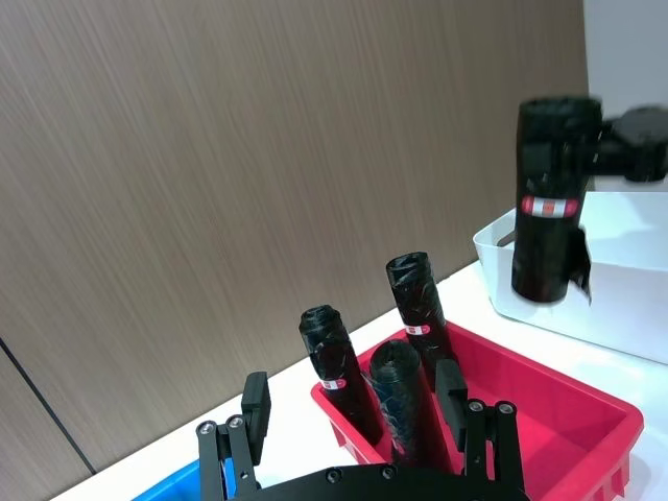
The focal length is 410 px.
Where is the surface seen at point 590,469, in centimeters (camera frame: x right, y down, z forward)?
(17.1, 15.2, 27.4)

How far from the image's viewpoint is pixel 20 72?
0.414 m

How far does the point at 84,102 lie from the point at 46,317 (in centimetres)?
24.5

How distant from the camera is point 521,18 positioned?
68.5 cm

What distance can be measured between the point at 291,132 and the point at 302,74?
0.249 ft

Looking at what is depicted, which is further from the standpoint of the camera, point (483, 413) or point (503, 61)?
point (503, 61)

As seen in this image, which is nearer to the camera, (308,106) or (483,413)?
(483,413)

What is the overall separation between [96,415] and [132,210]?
10.27 inches

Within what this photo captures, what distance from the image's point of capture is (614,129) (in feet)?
0.827

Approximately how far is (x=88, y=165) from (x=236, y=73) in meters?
0.203

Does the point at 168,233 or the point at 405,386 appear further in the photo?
the point at 168,233

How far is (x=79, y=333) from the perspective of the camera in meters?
0.482

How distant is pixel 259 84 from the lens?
0.520 meters

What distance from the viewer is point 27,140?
42.8 cm

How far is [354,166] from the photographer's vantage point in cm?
60.2

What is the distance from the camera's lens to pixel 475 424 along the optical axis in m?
0.153

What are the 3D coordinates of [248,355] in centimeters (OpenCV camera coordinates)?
(-12.4, 15.8, 58.4)
